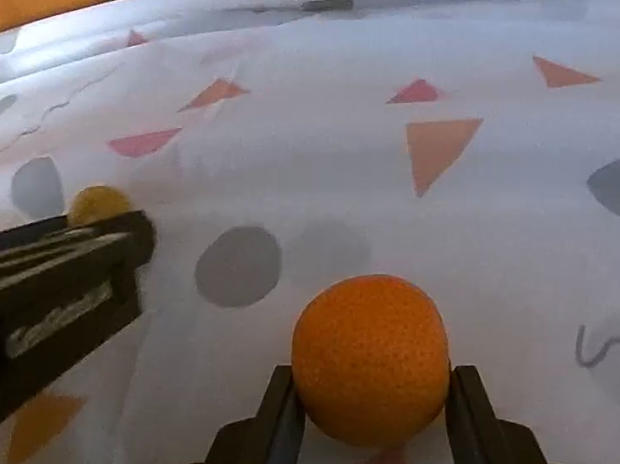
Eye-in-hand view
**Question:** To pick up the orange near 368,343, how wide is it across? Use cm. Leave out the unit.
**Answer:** 3.3

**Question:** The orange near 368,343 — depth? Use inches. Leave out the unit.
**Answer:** 3.9

